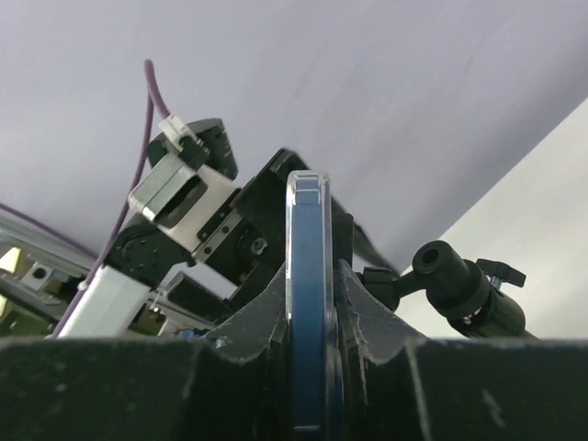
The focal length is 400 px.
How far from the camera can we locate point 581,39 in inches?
20.26

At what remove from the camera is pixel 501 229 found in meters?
0.539

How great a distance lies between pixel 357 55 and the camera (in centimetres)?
55.8

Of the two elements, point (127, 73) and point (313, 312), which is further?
point (127, 73)

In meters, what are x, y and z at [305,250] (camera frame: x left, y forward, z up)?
(-0.003, 0.098, -0.007)

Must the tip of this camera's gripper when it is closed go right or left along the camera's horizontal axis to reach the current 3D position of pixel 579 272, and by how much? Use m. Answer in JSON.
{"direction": "right", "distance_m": 0.297}

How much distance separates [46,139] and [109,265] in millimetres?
420

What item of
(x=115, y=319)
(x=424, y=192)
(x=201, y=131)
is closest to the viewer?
(x=201, y=131)

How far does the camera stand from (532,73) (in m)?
0.547

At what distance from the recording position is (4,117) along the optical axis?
66.9 centimetres

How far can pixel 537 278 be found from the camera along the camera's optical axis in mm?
447

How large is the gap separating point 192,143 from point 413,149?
1.492 feet

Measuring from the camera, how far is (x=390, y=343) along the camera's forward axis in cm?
7.2

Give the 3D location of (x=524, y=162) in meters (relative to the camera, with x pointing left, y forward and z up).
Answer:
(-0.340, 0.561, 0.086)

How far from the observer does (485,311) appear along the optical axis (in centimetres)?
28.0

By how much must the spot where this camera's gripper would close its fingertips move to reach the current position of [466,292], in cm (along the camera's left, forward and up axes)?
(-11.3, 12.3, -3.4)

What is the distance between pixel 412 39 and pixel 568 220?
31.2 cm

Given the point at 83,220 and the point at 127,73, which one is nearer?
the point at 127,73

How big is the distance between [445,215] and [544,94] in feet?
0.812

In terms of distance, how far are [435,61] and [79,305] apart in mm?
541

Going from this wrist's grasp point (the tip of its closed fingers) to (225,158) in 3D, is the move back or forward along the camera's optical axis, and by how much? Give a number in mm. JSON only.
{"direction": "forward", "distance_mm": 204}

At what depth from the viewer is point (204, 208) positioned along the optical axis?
11.64 inches

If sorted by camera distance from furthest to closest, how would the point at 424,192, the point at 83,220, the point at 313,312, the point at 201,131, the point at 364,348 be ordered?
the point at 83,220 > the point at 424,192 > the point at 201,131 > the point at 313,312 > the point at 364,348

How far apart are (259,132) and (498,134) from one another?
1.244 feet

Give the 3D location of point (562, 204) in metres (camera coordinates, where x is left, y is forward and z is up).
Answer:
(-0.331, 0.464, 0.020)

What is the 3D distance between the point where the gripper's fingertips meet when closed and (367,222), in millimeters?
598

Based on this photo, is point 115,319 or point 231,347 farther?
point 115,319
